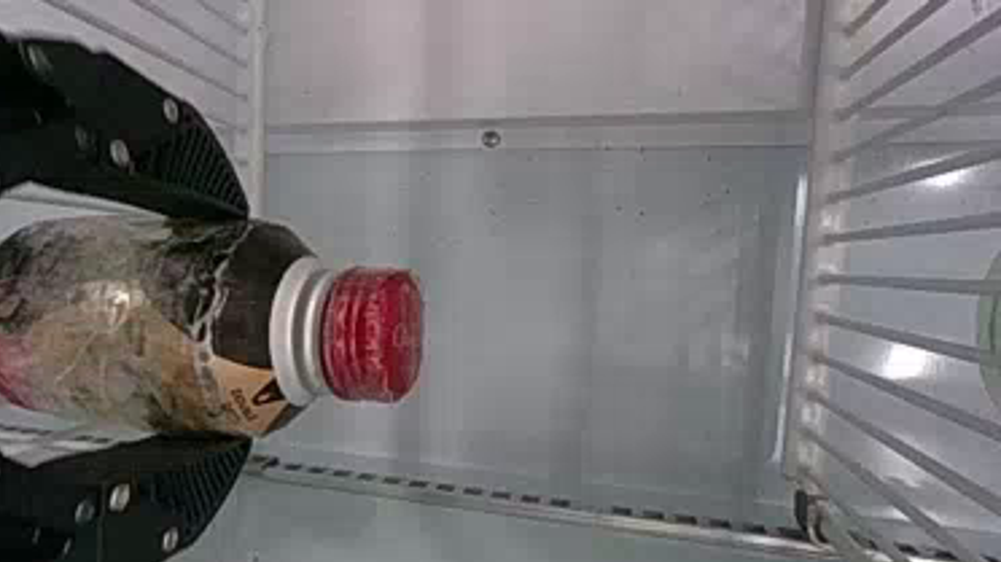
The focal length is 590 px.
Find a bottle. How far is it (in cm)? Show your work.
Location: (168, 326)
Opposite edges: (189, 431), (198, 221)
Size in the image = sqrt((198 - 189)^2 + (431 - 221)^2) = 210 px
Actual size: about 6.3 cm
Depth = focal length * actual size / size in the image = 590 * 6.3 / 210 = 17.7 cm
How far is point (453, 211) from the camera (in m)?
0.310
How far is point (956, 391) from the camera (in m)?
0.256
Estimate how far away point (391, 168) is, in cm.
31.6
